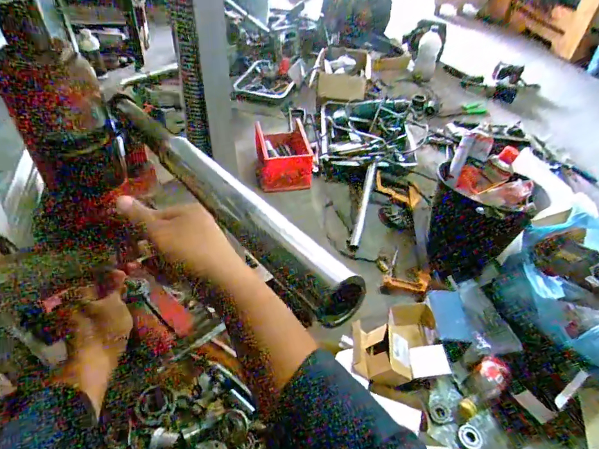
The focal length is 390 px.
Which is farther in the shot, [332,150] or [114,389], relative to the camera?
[332,150]

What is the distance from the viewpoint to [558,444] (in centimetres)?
66.0

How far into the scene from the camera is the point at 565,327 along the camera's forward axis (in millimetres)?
677

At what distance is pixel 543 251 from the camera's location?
0.71 m

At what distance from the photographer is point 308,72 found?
5.131ft

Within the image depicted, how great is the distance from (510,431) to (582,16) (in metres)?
2.23

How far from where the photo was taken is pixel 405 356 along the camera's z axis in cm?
70.1

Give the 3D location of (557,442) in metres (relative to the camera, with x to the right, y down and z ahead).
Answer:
(0.433, 0.367, 0.661)

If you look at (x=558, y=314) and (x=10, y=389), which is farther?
(x=558, y=314)

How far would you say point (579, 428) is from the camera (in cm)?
68.1

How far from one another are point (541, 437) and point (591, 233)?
0.37 m

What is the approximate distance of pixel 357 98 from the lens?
1.43 metres

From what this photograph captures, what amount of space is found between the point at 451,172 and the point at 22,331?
2.972 feet

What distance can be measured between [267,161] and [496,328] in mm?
692

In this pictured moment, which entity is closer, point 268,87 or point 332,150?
point 332,150

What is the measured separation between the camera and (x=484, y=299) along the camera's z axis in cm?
81.7

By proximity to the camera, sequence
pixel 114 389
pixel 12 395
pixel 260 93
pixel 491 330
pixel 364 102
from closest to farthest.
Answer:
pixel 12 395 < pixel 114 389 < pixel 491 330 < pixel 364 102 < pixel 260 93

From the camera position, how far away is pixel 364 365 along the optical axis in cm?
72.4

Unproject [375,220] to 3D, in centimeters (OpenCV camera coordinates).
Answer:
(20.6, -1.0, 106.6)

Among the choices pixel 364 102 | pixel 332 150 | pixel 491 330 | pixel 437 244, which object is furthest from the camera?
pixel 364 102

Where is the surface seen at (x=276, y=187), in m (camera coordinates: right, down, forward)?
(-0.064, -0.105, 1.112)

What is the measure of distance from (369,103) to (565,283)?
3.007 ft

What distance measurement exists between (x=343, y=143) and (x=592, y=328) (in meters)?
0.81
